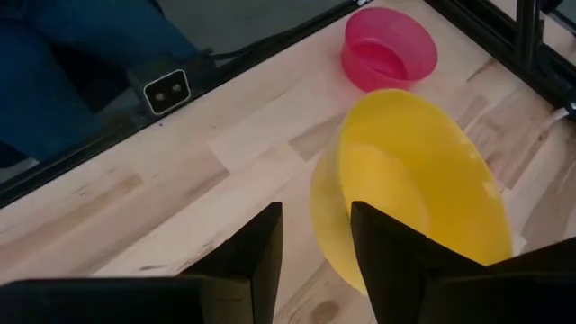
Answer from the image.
farther of the spot at pixel (390, 178) and the spot at pixel (288, 21)	the spot at pixel (288, 21)
point-to-point distance the spot at pixel (254, 240)–the spot at pixel (233, 184)	9 inches
the spot at pixel (44, 233) depth (from camera)	10 inches
line length the spot at pixel (288, 21) to the spot at pixel (344, 75)	4 inches
the spot at pixel (254, 240)-the spot at pixel (182, 191) closer to camera	the spot at pixel (254, 240)
3D dist the spot at pixel (44, 233) to the spot at pixel (182, 191)	5 inches
